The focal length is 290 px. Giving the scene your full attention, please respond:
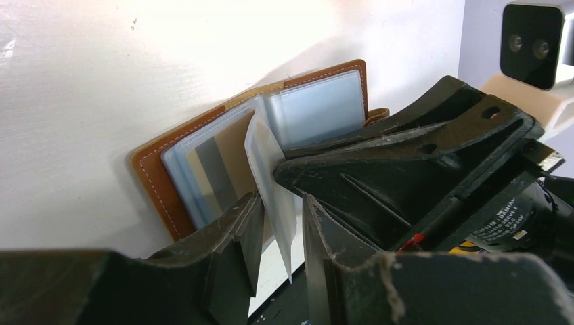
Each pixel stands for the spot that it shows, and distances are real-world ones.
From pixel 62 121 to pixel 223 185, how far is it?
0.078 metres

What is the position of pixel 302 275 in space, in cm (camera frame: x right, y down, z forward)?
(1.0, 9.5, 25.5)

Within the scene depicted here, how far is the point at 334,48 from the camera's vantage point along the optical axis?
9.28 inches

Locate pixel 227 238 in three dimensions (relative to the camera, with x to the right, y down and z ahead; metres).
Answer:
(-0.019, 0.021, 0.086)

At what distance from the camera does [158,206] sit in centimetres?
13.8

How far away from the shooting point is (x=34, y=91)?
3.86 inches

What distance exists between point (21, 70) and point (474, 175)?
7.42 inches

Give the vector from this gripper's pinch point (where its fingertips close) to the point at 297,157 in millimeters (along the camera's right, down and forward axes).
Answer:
(9, -22, 28)

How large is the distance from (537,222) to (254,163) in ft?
0.560

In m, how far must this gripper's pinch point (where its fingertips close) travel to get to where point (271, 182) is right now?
0.020

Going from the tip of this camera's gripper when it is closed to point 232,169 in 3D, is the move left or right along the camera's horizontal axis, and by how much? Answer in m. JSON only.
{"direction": "left", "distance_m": 0.028}

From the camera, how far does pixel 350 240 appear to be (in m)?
0.084

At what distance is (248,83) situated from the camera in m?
0.171

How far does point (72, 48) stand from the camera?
0.104 metres

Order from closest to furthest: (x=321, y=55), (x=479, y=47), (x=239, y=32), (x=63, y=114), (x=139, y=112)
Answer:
1. (x=63, y=114)
2. (x=139, y=112)
3. (x=239, y=32)
4. (x=321, y=55)
5. (x=479, y=47)

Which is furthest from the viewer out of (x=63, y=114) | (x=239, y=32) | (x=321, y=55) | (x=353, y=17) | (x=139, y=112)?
(x=353, y=17)

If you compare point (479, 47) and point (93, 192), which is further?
point (479, 47)

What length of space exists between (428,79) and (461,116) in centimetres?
33.9

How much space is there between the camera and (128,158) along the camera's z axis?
0.126 m

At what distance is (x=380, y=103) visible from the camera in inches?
12.76

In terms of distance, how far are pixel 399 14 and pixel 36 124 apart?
1.125 feet

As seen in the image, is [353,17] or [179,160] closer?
[179,160]

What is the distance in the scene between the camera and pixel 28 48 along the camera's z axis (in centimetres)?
9.5

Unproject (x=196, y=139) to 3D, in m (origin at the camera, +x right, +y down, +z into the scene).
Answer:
(-0.047, -0.013, 0.147)

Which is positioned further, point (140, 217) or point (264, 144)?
point (264, 144)

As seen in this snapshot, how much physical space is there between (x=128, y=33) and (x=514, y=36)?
0.648 feet

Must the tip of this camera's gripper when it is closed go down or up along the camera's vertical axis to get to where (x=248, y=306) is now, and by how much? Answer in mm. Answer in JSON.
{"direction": "down", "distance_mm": 35}
